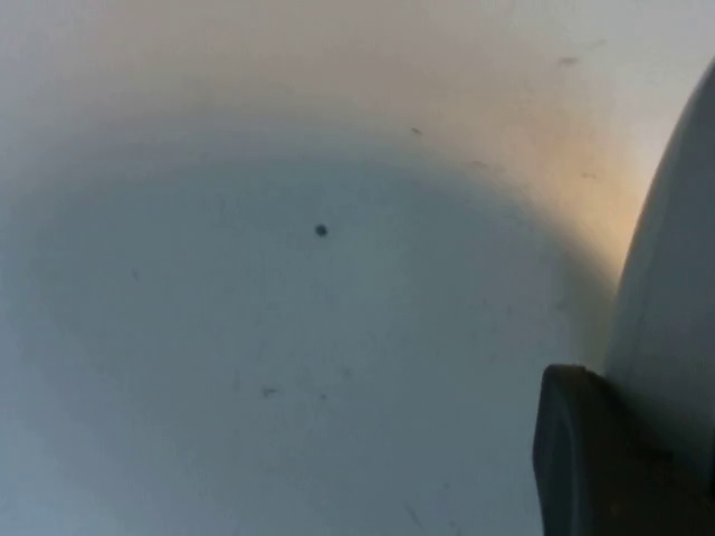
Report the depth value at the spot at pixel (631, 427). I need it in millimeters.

100 millimeters

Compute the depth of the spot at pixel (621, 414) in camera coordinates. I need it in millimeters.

103 millimeters

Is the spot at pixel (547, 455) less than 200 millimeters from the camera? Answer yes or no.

yes

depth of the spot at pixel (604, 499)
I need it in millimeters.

79 millimeters

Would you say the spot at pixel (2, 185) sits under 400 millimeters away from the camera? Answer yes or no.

yes

